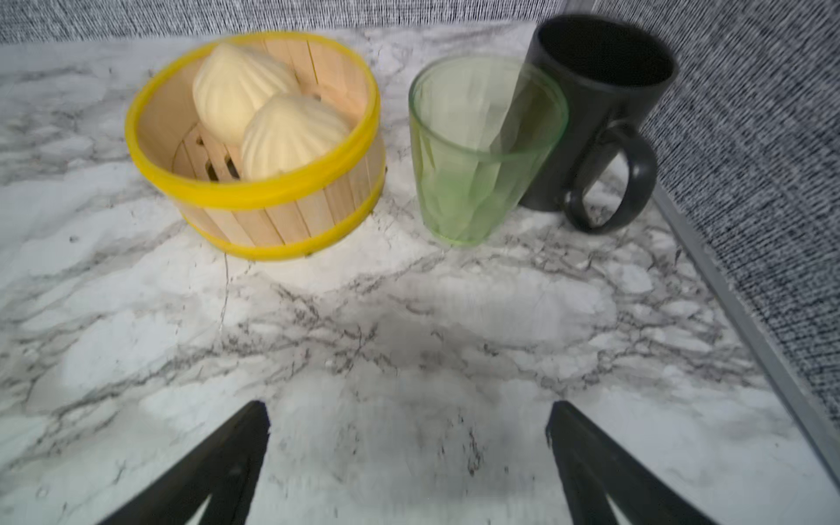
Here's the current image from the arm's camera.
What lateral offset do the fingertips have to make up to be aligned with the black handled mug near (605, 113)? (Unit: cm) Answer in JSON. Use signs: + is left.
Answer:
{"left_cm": -11.1}
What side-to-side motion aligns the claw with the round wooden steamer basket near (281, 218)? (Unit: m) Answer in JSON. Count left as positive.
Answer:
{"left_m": 0.081}
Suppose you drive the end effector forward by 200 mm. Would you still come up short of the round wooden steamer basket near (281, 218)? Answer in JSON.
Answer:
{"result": false}
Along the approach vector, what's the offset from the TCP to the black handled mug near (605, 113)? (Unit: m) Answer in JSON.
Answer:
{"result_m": 0.123}
